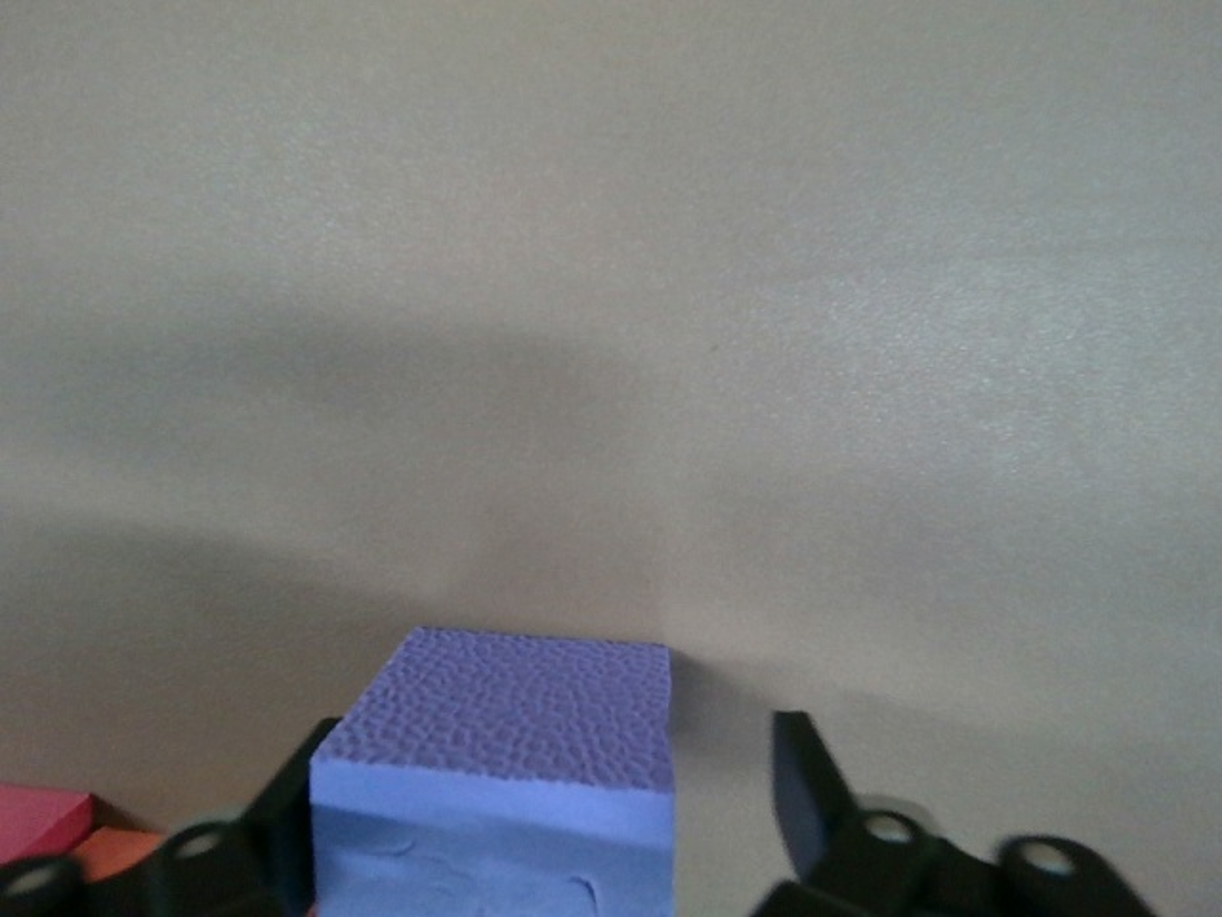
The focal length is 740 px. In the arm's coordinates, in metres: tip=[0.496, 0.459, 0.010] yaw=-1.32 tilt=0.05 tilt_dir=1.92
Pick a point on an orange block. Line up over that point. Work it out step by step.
Orange block: pixel (107, 851)
Spot straight below the gripper: (566, 730)
Gap right in the picture ≈ -0.113 m
Gap up in the picture ≈ -0.035 m
Picture right, in the arm's axes = (cos(yaw), sin(yaw)) = (cos(-1.32), sin(-1.32)) = (0.248, -0.969)
Picture up, in the arm's axes = (-sin(yaw), cos(yaw)) = (0.969, 0.248)
Move = gap right × picture right + gap up × picture up = -0.113 × (0.248, -0.969) + (-0.035) × (0.969, 0.248) = (-0.062, 0.101) m
Target = tip + move = (0.496, 0.459) + (-0.062, 0.101) = (0.434, 0.560) m
Length of the move = √((-0.062)² + 0.101²) = 0.119 m
Already lined up (within 0.02 m)? 0.119 ≥ 0.02, so no
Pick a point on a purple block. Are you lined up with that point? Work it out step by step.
Purple block: pixel (493, 778)
Spot straight below the gripper: (566, 730)
Gap right in the picture ≈ -0.006 m
Gap up in the picture ≈ 0.017 m, after correcting for the viewing angle (in raw pixels, the point is below the landing spot)
Picture right, in the arm's axes = (cos(yaw), sin(yaw)) = (cos(-1.32), sin(-1.32)) = (0.248, -0.969)
Picture up, in the arm's axes = (-sin(yaw), cos(yaw)) = (0.969, 0.248)
Move = gap right × picture right + gap up × picture up = -0.006 × (0.248, -0.969) + 0.017 × (0.969, 0.248) = (0.015, 0.010) m
Target = tip + move = (0.496, 0.459) + (0.015, 0.010) = (0.511, 0.469) m
Length of the move = √(0.015² + 0.010²) = 0.018 m
Lined up (within 0.02 m)? 0.018 < 0.02, so yes
